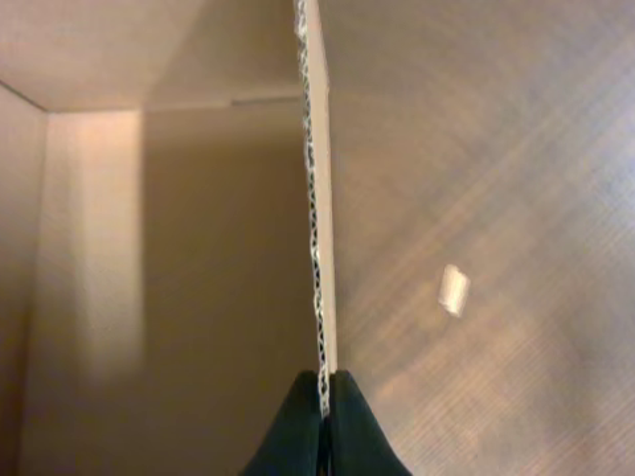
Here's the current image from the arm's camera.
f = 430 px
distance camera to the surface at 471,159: 17.6 cm
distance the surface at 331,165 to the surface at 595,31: 11.8 cm
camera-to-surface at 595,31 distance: 16.6 cm
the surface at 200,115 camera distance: 18.8 cm
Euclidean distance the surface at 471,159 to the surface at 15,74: 18.4 cm
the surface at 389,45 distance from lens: 18.3 cm
